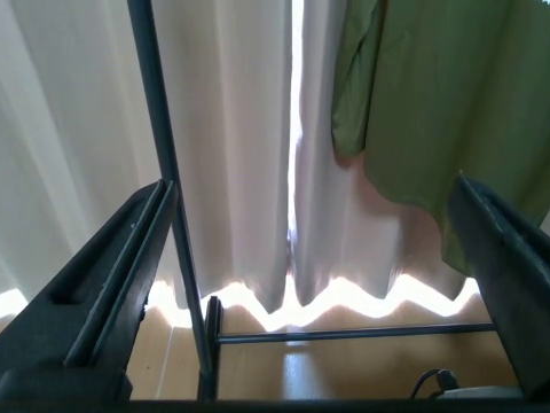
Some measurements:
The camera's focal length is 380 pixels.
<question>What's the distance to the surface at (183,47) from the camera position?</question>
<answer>58.1cm</answer>
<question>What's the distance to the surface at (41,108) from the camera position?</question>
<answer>60.5cm</answer>
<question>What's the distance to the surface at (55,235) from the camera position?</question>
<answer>84.3cm</answer>
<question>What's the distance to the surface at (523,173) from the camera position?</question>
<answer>41.7cm</answer>
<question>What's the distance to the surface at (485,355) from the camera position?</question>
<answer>84.0cm</answer>
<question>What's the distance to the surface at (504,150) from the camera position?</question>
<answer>42.5cm</answer>
